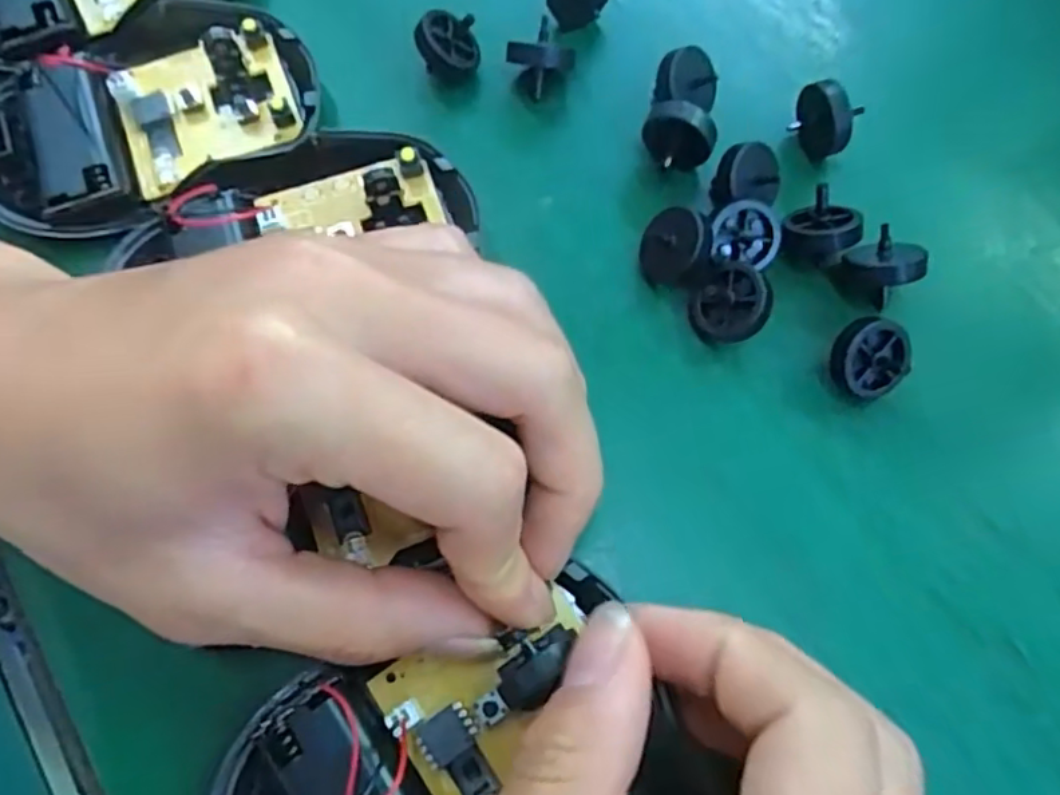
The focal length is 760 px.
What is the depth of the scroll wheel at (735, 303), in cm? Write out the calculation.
Endpoints: (687, 303), (773, 303)
Real size ≈ 2.2 cm
Apparent size = 773 − 687 = 86 px
Distance = focal length × real size ÷ apparent size = 760 × 2.2 ÷ 86 = 19.4 cm
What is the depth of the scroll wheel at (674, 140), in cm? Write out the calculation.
Endpoints: (641, 136), (716, 136)
Real size ≈ 2.0 cm
Apparent size = 716 − 641 = 75 px
Distance = focal length × real size ÷ apparent size = 760 × 2.0 ÷ 75 = 20.3 cm
